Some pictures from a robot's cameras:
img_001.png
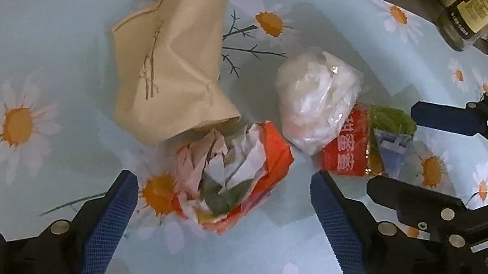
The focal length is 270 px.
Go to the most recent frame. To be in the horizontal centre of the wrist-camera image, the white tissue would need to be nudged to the left.
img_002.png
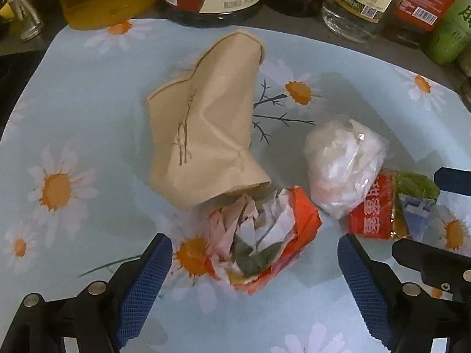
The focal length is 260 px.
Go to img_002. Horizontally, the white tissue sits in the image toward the right.
